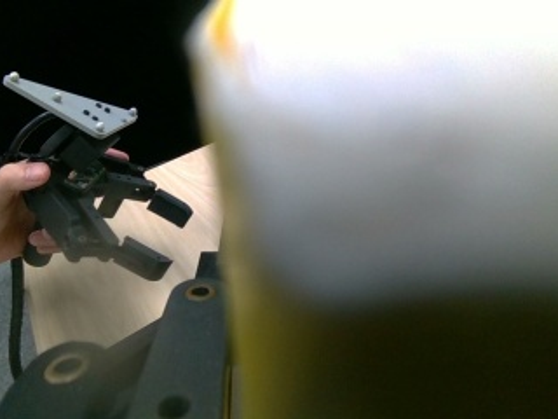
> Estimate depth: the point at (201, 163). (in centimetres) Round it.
The point at (201, 163) is at a depth of 54 cm.
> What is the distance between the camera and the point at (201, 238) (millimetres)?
The point at (201, 238) has a depth from the camera of 417 mm.
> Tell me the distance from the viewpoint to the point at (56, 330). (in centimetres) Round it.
Measured from the camera, the point at (56, 330) is 33 cm away.
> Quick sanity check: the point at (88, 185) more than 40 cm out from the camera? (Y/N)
N
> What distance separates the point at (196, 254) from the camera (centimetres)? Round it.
The point at (196, 254) sits 40 cm from the camera.
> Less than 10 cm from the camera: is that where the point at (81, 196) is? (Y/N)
N
